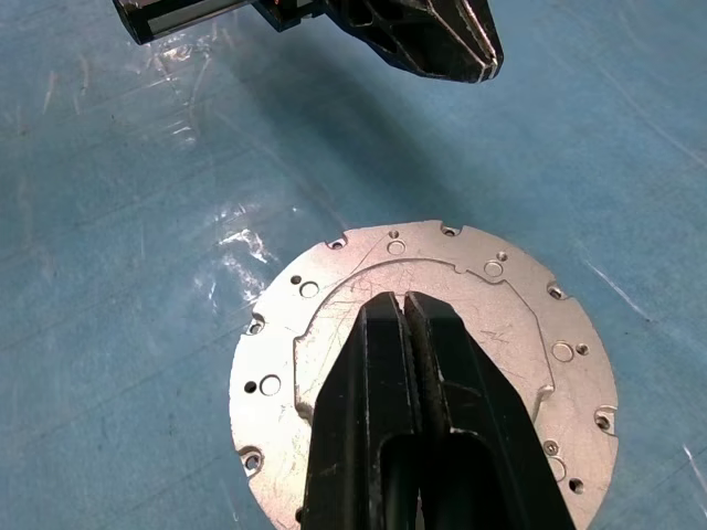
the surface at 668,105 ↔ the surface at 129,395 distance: 26.5 cm
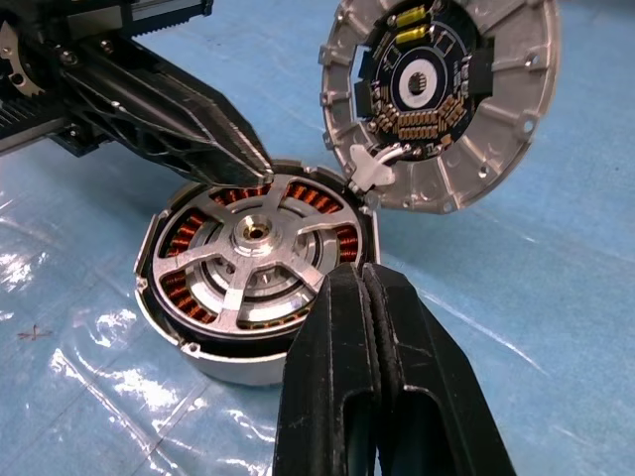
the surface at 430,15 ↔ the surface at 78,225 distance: 20.0 cm
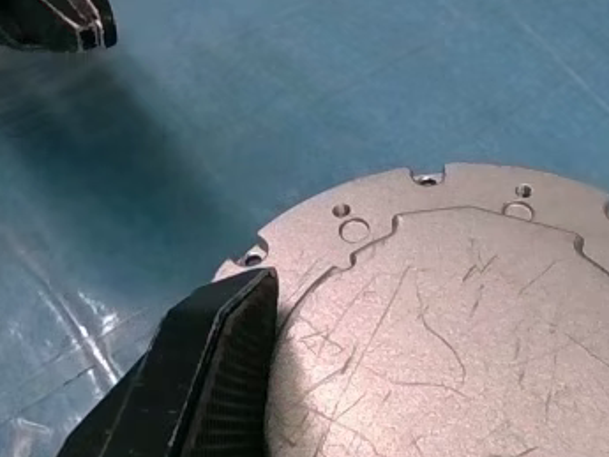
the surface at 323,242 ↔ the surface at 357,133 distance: 8.9 cm
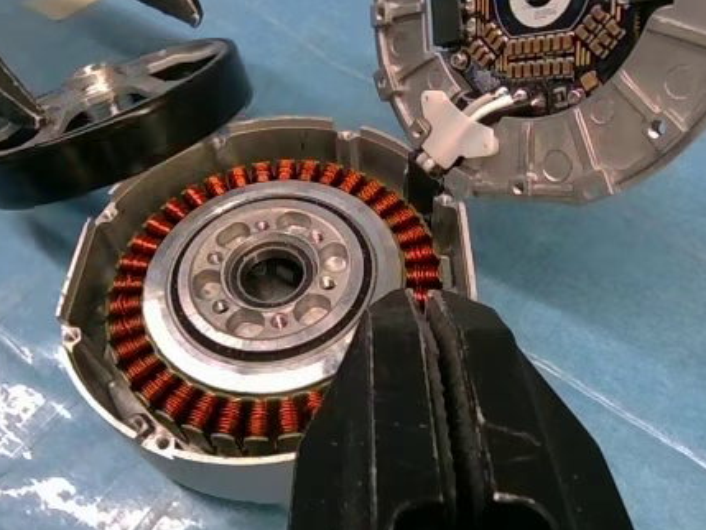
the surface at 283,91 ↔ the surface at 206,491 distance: 15.3 cm
